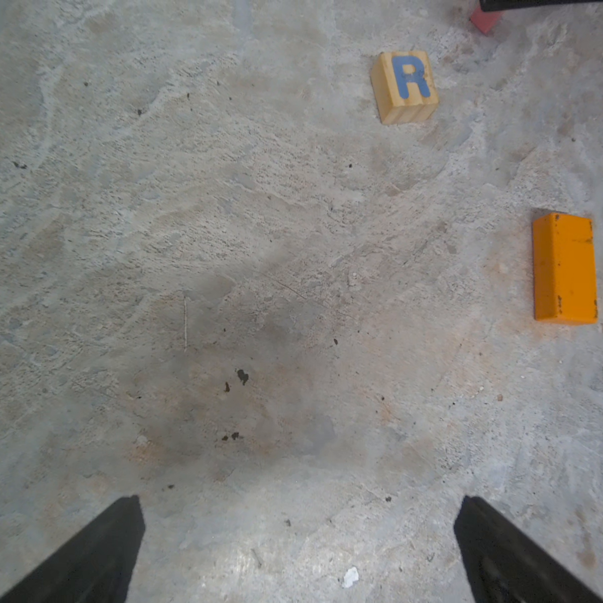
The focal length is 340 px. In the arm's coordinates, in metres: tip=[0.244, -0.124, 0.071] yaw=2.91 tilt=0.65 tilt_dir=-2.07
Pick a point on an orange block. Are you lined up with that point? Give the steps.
Orange block: at (565, 267)
Going straight down, the gripper lands at: (268, 460)
Gap right in the image ≈ 0.164 m
Gap up in the image ≈ 0.092 m
Image right, in the arm's axes = (cos(yaw), sin(yaw)) = (cos(2.91), sin(2.91)) = (-0.973, 0.230)
Image up, in the arm's axes = (-sin(yaw), cos(yaw)) = (-0.230, -0.973)
Move = gap right × image right + gap up × image up = 0.164 × (-0.973, 0.230) + 0.092 × (-0.230, -0.973) = (-0.181, -0.052) m
Goal = tip + move = (0.244, -0.124) + (-0.181, -0.052) = (0.063, -0.176) m
Distance to move = √((-0.181)² + (-0.052)²) = 0.188 m
Lined up (within 0.02 m)? 0.188 ≥ 0.02, so no
